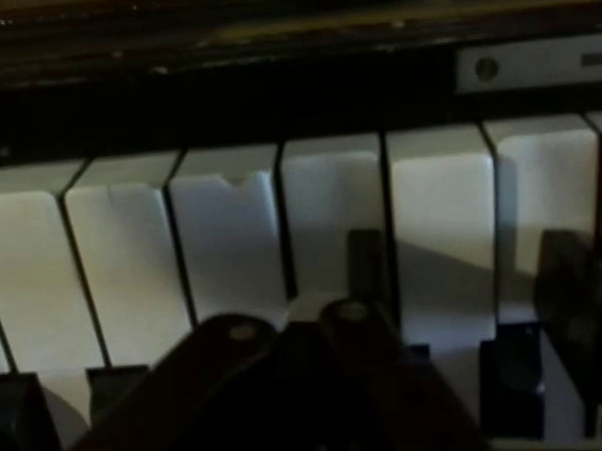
Let me check the distance from point (257, 32) to point (449, 395).
[A] 0.033 m
[B] 0.113 m
[C] 0.075 m
[D] 0.050 m
Answer: [B]
Order point (449, 395) and point (587, 316) by distance to the camera: which is closest?
[A] point (449, 395)
[B] point (587, 316)
Answer: [A]
Give me the depth of point (60, 384).
[A] 0.108 m
[B] 0.188 m
[C] 0.062 m
Answer: [B]
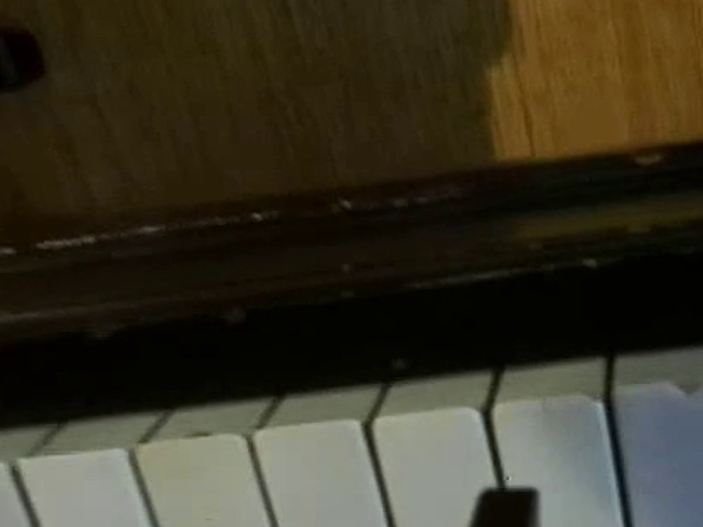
Let me check the distance from point (607, 81) to point (4, 42).
[A] 0.457 m
[B] 1.197 m
[C] 0.740 m
[D] 0.282 m
Answer: [A]
Order point (607, 81) and point (194, 409) by distance to the camera: which is closest?
[A] point (194, 409)
[B] point (607, 81)
Answer: [A]
Give me the depth of point (4, 42).
[A] 1.040 m
[B] 0.229 m
[C] 0.489 m
Answer: [A]
